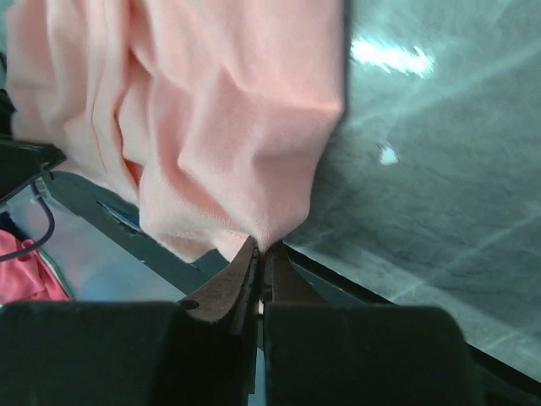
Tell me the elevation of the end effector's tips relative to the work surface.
1 inch.
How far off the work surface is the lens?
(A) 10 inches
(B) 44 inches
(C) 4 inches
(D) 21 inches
C
